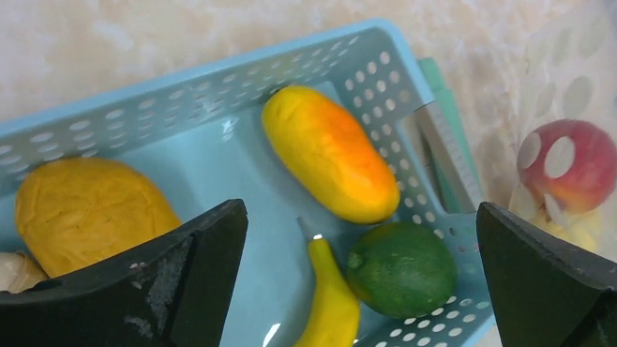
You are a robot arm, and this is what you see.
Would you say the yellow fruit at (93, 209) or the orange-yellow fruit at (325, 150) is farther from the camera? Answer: orange-yellow fruit
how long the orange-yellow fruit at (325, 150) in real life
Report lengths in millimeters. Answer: 112
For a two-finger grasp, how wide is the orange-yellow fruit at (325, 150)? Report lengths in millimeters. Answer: 54
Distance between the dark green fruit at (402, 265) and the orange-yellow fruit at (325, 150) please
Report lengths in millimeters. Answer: 86
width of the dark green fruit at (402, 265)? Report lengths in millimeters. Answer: 66
